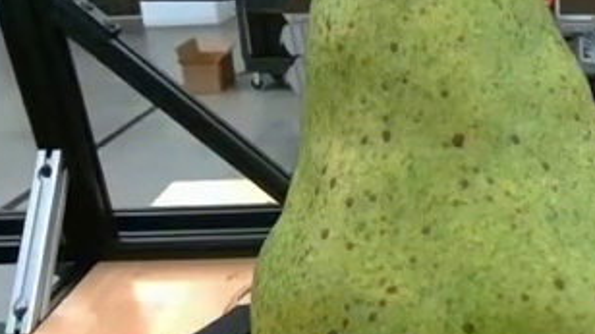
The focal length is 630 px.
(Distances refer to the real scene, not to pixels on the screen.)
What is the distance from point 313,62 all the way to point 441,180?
26 mm

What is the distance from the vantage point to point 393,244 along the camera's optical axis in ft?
0.25

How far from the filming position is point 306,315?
79 mm

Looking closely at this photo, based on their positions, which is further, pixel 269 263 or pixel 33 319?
pixel 33 319

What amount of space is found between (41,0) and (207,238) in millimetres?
222

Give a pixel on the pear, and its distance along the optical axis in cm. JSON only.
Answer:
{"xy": [476, 236], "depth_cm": 7.2}

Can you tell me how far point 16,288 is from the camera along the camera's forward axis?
0.52 meters

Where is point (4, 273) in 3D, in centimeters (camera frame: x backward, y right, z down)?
(-59.2, -25.0, 9.4)

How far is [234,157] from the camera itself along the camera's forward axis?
53.1cm

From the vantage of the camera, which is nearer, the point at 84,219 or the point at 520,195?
the point at 520,195

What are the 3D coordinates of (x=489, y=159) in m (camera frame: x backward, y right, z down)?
(-0.075, 0.024, -0.001)

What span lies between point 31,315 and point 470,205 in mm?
496

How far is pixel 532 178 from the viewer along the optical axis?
0.07 m

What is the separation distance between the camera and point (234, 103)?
3.76 m

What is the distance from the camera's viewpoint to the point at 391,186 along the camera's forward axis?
0.253 feet

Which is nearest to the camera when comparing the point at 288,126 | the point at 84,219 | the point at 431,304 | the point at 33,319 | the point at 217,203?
the point at 431,304

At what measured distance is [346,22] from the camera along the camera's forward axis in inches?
3.30

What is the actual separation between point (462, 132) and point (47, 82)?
0.51 m
